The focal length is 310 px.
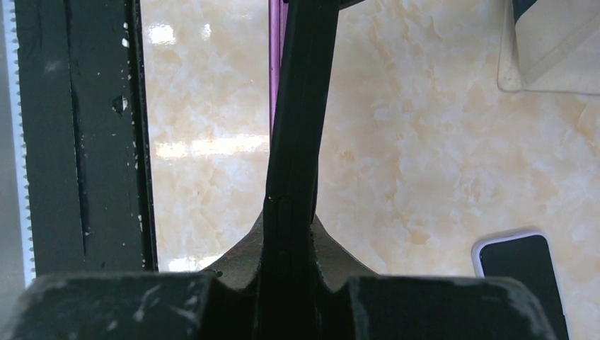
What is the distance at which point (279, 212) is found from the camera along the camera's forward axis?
2.87 inches

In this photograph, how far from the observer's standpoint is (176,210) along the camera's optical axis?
323 mm

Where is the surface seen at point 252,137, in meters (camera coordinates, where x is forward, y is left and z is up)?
(0.321, 0.049, 0.036)

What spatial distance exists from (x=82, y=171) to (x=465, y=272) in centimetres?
41.8

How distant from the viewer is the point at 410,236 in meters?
0.320

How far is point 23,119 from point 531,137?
1.745ft

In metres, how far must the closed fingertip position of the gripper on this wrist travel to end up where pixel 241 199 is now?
0.183

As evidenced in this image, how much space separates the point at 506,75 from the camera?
1.024ft

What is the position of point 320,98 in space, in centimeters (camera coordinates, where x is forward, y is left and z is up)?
(6.9, -0.5, 1.7)

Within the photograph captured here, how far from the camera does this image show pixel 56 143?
0.317 metres

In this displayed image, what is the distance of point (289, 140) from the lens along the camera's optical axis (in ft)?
0.229

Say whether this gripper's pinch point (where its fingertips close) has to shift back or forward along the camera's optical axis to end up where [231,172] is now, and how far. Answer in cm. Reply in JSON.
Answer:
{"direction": "forward", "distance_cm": 17.3}

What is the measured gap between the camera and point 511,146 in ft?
1.040

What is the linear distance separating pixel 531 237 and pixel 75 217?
18.53 inches

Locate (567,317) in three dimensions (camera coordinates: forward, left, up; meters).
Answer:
(0.318, -0.280, -0.153)

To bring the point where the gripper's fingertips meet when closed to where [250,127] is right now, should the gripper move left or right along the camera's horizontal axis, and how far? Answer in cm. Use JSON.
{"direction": "left", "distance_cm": 4.9}

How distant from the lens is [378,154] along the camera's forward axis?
1.047 feet

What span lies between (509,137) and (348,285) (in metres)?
0.357

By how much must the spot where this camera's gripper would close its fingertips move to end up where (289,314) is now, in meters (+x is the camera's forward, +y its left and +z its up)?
(-0.077, -0.001, -0.013)

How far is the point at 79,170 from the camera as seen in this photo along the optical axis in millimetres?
320

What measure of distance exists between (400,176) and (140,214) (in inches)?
10.88

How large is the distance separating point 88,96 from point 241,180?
0.185m
